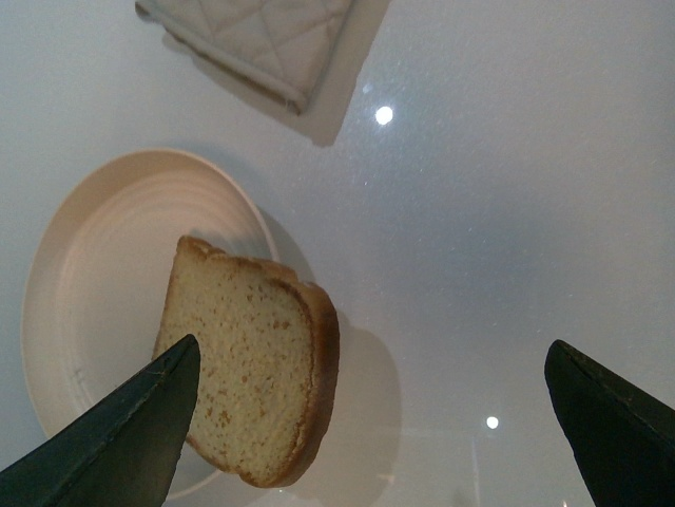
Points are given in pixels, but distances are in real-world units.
Estimate the distance that separates the spot at pixel (46, 393) and the spot at pixel (346, 92). I'd say 0.292 m.
How far is the spot at pixel (629, 329) from the bread located at (253, 360)? Looks like 0.187 m.
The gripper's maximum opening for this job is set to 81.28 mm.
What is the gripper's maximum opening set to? The gripper's maximum opening is set to 81.28 mm.
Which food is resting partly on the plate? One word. Bread
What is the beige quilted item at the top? It looks like a quilted pot holder or oven mitt.
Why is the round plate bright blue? The round plate isn't blue; it is a pale cream or pinkish colour.
